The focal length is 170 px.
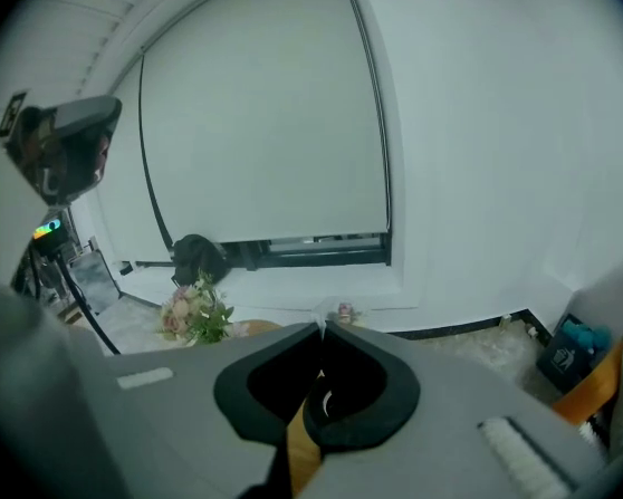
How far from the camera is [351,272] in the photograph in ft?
3.14

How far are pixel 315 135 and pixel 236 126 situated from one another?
461mm

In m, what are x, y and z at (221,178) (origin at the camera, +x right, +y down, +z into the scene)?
(-0.546, -0.423, 0.904)

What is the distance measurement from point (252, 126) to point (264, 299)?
96.2 centimetres

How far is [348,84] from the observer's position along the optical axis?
0.56 metres

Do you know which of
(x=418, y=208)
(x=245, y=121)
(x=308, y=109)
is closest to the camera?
(x=418, y=208)

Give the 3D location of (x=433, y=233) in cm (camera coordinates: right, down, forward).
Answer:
(47.9, -5.7, 56.7)

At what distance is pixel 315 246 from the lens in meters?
1.19

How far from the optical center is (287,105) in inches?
26.15

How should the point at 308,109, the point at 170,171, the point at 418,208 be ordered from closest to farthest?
the point at 418,208, the point at 308,109, the point at 170,171

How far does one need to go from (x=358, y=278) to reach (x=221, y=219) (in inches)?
36.41

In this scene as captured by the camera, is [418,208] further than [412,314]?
No

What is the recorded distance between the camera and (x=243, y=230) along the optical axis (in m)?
1.01

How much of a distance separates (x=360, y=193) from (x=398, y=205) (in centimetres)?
19.5

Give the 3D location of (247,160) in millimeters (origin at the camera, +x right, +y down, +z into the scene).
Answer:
(-356, -483, 825)

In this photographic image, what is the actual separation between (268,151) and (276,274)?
735 mm

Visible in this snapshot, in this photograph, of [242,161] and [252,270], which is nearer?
[242,161]

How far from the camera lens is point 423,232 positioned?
570mm

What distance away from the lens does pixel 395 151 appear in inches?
21.90

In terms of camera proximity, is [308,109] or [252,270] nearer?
[308,109]

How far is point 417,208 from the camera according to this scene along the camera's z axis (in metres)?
0.54

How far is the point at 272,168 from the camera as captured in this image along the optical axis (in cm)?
81.2

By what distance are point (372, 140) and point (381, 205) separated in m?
0.31
